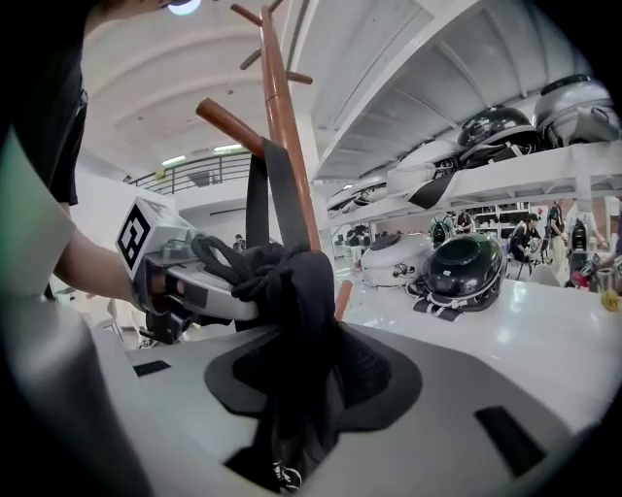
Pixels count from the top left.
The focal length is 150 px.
Find a strap. Give the pixel, then the depth in mm. Answer: <277, 194>, 112 mm
closest to cam between the peg at <231, 122> and the spot at pixel <329, 116>? Answer: The peg at <231, 122>.
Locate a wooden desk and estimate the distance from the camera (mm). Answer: This photo doesn't show any wooden desk.
